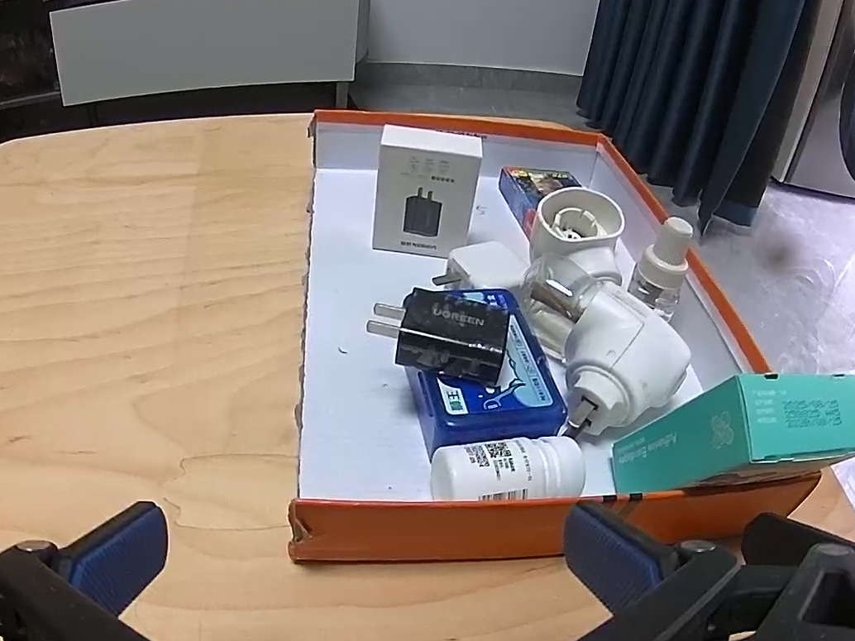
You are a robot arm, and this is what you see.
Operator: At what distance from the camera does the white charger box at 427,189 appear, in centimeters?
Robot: I'd say 30.1 cm.
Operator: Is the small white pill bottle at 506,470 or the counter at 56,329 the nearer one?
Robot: Going with the small white pill bottle.
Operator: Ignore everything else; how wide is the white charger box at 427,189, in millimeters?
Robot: 50 mm wide.
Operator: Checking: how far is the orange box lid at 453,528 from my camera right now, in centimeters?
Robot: Estimated at 18.6 cm.
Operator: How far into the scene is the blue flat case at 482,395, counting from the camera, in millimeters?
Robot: I'd say 224 mm.
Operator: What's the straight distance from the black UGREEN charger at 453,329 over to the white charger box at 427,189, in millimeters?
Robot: ~108 mm
